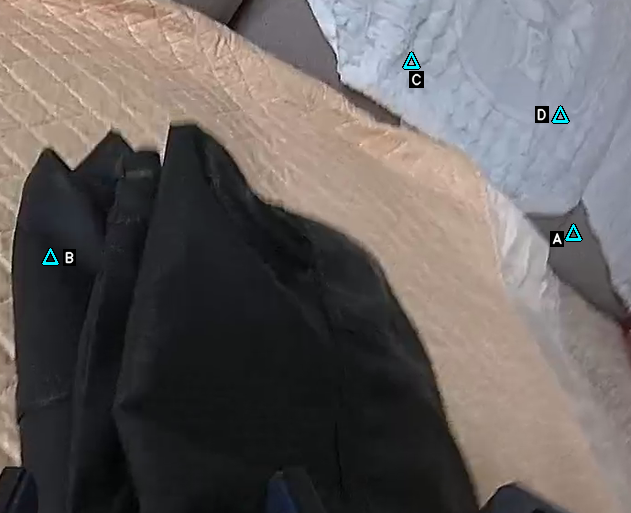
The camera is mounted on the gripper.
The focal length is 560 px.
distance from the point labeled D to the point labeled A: 299mm
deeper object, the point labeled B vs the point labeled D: the point labeled D
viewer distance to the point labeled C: 639mm
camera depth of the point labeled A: 1032mm
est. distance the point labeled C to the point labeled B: 552mm
